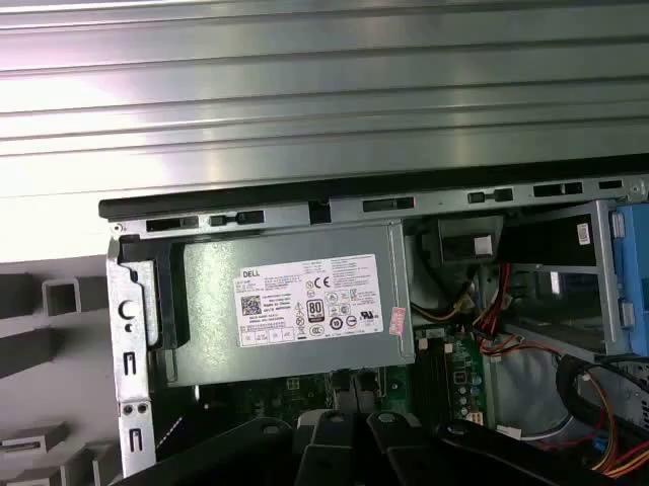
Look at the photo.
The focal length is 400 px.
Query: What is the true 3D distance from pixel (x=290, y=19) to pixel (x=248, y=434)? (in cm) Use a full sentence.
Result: Taking depth into account, pixel (x=290, y=19) and pixel (x=248, y=434) are 38.1cm apart.
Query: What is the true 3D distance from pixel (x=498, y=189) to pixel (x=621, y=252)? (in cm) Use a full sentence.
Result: Taking depth into account, pixel (x=498, y=189) and pixel (x=621, y=252) are 7.7cm apart.
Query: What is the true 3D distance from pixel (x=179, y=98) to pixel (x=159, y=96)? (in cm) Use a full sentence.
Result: Taking depth into account, pixel (x=179, y=98) and pixel (x=159, y=96) are 1.9cm apart.
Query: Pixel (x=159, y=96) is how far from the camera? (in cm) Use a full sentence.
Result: By my estimate, pixel (x=159, y=96) is 37.1cm from the camera.
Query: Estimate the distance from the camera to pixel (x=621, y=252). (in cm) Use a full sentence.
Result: From the lens, pixel (x=621, y=252) is about 21.6cm away.
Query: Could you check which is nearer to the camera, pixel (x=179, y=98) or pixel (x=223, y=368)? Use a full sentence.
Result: When pixel (x=179, y=98) and pixel (x=223, y=368) are compared by distance to the camera, the closer is pixel (x=223, y=368).
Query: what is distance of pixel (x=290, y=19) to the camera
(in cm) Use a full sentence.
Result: The distance from the camera to pixel (x=290, y=19) is 37.7cm.
